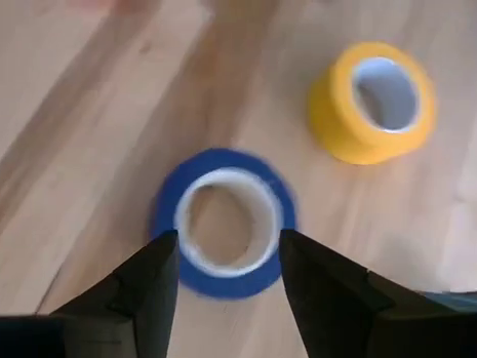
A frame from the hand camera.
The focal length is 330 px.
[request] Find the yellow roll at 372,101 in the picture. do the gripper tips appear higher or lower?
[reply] lower
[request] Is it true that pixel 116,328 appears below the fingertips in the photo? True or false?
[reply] true
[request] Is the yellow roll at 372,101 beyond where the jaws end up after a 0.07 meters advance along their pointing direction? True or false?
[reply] true
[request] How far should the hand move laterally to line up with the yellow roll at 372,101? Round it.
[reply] 9 centimeters right
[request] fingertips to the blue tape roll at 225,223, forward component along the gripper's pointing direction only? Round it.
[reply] approximately 5 centimeters
